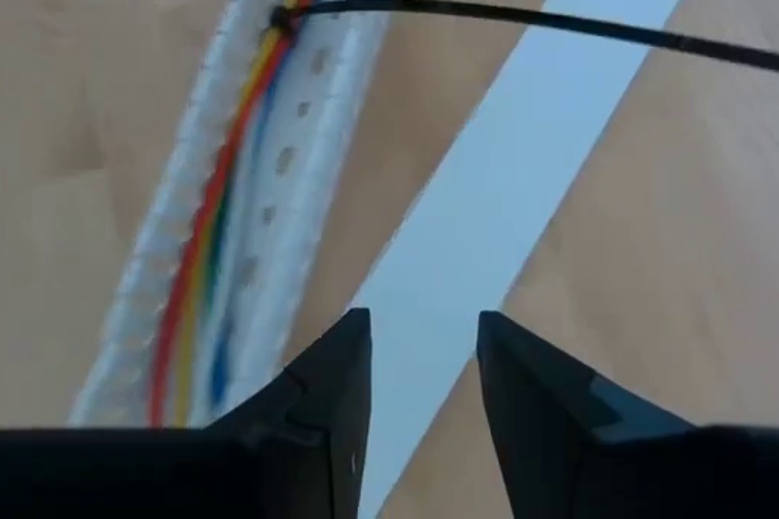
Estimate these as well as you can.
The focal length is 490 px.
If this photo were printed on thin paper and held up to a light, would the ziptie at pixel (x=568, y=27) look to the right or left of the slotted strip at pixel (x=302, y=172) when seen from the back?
left

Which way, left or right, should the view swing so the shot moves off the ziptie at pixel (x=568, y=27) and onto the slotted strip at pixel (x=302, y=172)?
left

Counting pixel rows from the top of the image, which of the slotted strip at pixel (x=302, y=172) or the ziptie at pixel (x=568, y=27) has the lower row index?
the ziptie

